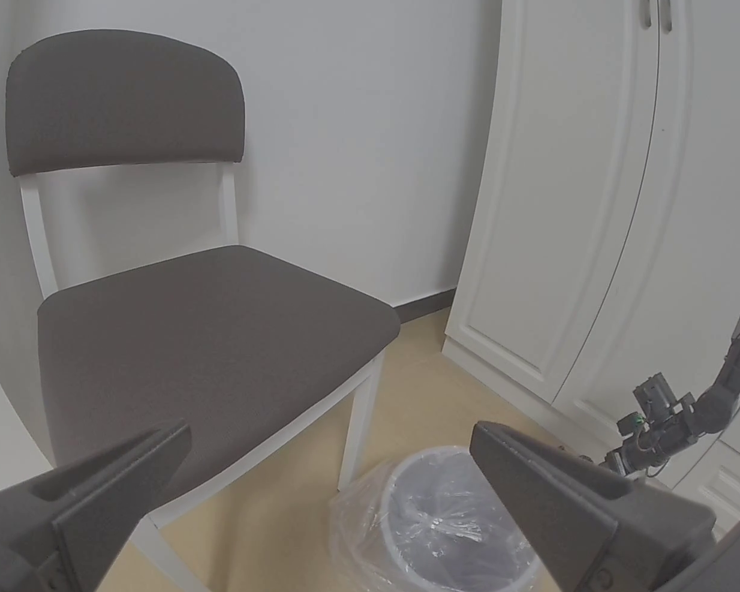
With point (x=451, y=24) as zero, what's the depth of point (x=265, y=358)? Approx. -47.6 cm
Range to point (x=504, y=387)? Approx. 90.4 cm
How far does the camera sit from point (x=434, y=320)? Approx. 129.4 cm
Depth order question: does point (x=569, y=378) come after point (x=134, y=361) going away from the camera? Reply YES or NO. YES
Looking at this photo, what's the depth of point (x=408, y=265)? Approx. 111.0 cm
